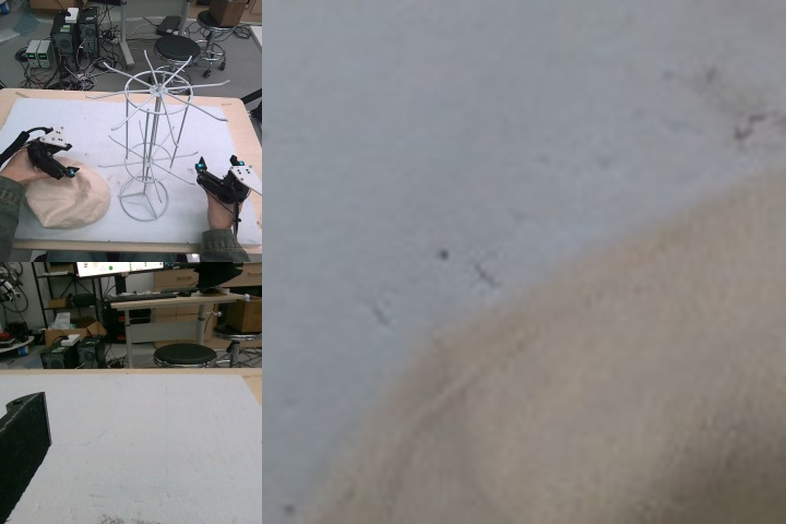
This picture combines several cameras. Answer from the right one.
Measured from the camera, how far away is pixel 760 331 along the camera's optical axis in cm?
17.6

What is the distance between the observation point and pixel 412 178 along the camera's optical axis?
0.196m

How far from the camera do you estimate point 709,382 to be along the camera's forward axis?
0.170 metres

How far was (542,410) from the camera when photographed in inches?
6.75

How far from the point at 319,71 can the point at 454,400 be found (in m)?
0.077

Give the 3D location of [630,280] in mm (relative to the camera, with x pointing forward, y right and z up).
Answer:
(183, 18, -4)

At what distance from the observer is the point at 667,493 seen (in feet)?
0.535

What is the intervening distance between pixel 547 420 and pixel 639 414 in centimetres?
1.5

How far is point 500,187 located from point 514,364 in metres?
0.037

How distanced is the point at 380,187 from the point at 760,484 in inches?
3.44

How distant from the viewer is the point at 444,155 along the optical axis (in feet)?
0.650

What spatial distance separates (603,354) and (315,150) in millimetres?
70

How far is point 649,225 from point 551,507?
5.8 cm

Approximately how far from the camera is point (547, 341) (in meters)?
0.178

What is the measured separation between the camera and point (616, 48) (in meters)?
0.210

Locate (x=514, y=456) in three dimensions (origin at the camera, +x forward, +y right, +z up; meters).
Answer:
(0.168, -0.002, -0.032)

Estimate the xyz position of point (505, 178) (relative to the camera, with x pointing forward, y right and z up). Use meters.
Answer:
(0.196, -0.004, 0.016)

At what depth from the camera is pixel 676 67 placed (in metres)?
0.208
